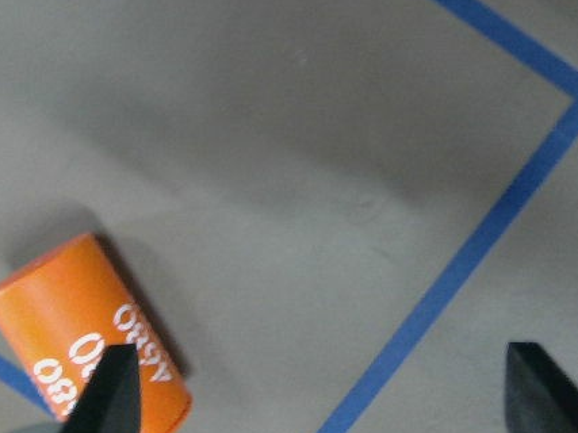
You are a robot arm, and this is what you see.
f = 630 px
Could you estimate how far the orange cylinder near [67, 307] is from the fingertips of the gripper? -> Roughly 0.110 m
